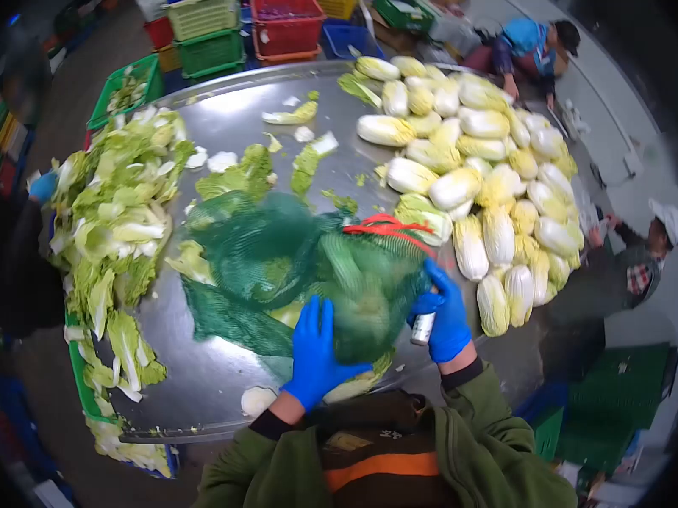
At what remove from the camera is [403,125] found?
69.8 cm

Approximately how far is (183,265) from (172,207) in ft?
0.72

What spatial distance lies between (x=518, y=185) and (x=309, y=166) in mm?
668

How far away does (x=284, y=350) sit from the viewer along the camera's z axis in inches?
21.48

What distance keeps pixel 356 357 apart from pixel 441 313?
0.571 ft

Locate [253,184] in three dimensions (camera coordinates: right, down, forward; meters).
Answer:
(-0.233, -0.191, 0.668)

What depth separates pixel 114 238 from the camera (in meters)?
0.52

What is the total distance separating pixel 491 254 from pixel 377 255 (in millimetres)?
416

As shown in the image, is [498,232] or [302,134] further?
[302,134]

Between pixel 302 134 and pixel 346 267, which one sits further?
pixel 302 134

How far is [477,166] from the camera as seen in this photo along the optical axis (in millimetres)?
688

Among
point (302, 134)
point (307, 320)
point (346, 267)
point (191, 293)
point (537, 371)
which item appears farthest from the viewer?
point (537, 371)

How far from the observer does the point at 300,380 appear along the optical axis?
0.41 metres

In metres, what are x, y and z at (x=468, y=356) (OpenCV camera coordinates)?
(0.191, 0.151, 0.327)

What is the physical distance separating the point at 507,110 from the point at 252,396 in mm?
1164

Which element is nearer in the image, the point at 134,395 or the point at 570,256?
the point at 134,395

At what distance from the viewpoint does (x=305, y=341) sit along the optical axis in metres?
0.43

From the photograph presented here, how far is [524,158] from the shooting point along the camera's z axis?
61.5cm

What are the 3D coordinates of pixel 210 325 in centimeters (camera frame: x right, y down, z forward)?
(-29.0, 16.6, 52.5)

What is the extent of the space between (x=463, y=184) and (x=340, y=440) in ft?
2.14

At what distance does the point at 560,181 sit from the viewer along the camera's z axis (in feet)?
2.06

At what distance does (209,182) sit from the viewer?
634mm

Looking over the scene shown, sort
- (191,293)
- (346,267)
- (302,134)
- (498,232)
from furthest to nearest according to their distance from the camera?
(302,134) → (498,232) → (191,293) → (346,267)
